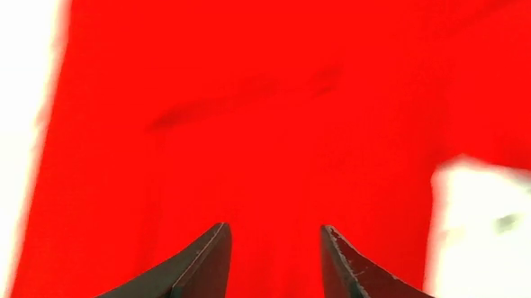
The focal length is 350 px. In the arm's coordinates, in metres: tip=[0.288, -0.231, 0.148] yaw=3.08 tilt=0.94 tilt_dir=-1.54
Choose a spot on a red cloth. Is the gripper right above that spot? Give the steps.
Red cloth: at (274, 95)
Spot straight below the gripper: (303, 221)
Error right in the image ≈ -0.023 m
Error up in the image ≈ 0.103 m
Image right, in the arm's axes = (cos(yaw), sin(yaw)) = (cos(3.08), sin(3.08)) = (-0.998, 0.062)
Image up, in the arm's axes = (-sin(yaw), cos(yaw)) = (-0.062, -0.998)
Move = error right × image right + error up × image up = -0.023 × (-0.998, 0.062) + 0.103 × (-0.062, -0.998) = (0.017, -0.104) m
Goal = tip + move = (0.288, -0.231) + (0.017, -0.104) = (0.305, -0.335) m
Distance to move = √(0.017² + (-0.104)²) = 0.105 m
Lined up (within 0.02 m)? 0.105 ≥ 0.02, so no
